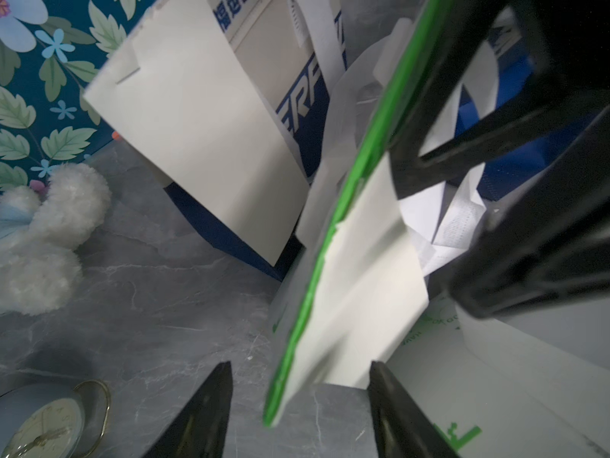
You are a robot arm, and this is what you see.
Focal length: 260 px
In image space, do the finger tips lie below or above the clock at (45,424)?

Above.

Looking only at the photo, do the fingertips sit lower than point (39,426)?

No.

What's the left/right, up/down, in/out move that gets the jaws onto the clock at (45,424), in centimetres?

Left: 26.0 centimeters, down: 18.9 centimeters, forward: 8.4 centimeters.

